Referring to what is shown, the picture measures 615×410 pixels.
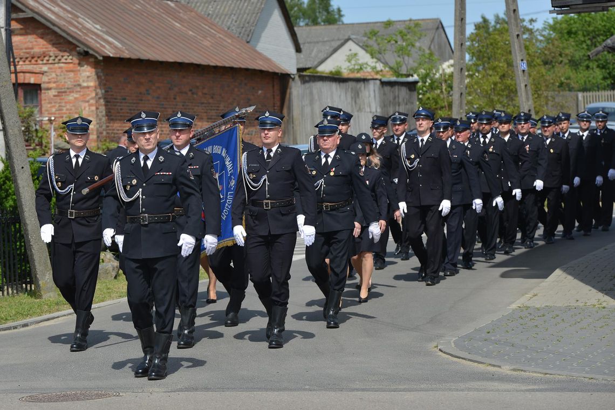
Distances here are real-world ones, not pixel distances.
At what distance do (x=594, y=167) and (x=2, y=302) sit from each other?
37.0 feet

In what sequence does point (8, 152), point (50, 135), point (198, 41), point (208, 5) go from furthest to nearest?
point (208, 5) → point (198, 41) → point (50, 135) → point (8, 152)

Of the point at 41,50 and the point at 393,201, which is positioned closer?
the point at 393,201

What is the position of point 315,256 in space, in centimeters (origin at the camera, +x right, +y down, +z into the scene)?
(9, 54, 1003)

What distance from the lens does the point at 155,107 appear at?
28.4 meters

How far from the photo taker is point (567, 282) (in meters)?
12.1

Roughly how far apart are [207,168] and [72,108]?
60.0ft

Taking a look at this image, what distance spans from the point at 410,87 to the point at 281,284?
2942cm

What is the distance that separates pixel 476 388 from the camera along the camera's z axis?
23.5 ft

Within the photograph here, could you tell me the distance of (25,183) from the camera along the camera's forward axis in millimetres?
12352

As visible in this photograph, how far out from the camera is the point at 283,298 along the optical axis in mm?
9195

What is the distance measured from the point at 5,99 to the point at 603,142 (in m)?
11.6

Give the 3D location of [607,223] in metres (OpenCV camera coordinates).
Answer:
(5.95, 0.36, 19.06)

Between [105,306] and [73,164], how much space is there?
3.13m

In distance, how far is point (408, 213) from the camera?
12977 millimetres

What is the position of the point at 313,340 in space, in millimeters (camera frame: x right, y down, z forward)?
(61, 1335, 9430)

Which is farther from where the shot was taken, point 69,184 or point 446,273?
point 446,273

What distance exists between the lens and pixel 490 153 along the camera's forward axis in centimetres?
1587

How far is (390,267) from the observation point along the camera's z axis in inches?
584

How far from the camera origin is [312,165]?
10.4 meters

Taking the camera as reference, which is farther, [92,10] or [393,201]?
[92,10]

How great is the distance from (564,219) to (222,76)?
16.0 m

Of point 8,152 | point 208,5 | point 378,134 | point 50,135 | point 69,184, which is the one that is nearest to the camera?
point 69,184
